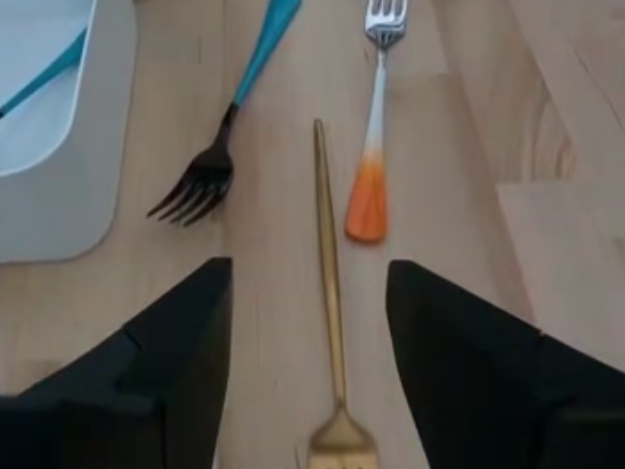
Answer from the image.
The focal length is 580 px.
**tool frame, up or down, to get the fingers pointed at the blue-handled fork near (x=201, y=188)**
down

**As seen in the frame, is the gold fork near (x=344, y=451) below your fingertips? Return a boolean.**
true

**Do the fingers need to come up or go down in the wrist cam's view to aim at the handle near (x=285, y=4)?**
up

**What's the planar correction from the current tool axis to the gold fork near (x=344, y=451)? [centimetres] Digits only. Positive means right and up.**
[+2, -12]

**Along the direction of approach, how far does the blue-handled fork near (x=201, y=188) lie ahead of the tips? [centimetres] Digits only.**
19

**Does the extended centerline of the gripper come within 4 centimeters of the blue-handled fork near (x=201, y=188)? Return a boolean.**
false

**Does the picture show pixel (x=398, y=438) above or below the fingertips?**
below

